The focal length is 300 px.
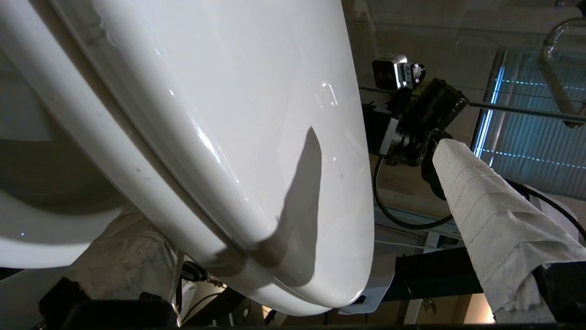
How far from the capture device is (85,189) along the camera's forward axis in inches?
10.94

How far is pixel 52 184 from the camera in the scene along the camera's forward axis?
261 millimetres

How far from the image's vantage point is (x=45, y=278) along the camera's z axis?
0.404 m

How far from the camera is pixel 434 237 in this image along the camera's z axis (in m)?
1.057

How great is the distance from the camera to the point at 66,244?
22.5 centimetres

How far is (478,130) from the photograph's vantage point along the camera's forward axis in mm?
1375

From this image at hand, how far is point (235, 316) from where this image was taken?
45.3 centimetres

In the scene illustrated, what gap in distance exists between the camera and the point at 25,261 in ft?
0.687
